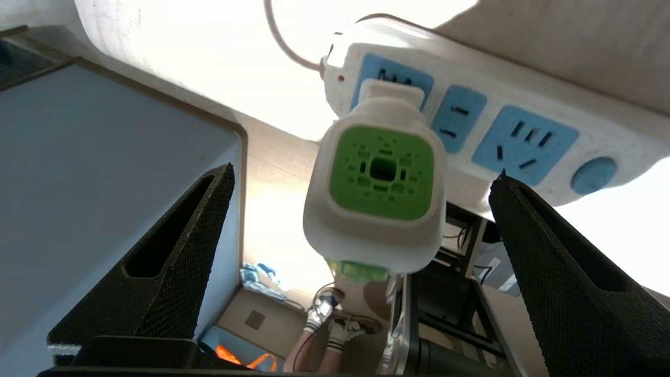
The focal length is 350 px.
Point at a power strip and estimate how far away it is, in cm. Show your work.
Position in the image: (517, 122)
Edges: (326, 58), (641, 173)
Span in pixels = √((641 − 326)² + (173 − 58)²) = 335 px
True span ≈ 15.9 cm
Distance from the camera = focal length × true span / span in pixels = 350 × 15.9 / 335 = 16.6 cm
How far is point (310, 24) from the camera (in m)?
0.195
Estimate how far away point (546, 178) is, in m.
0.169
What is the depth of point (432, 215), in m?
0.116
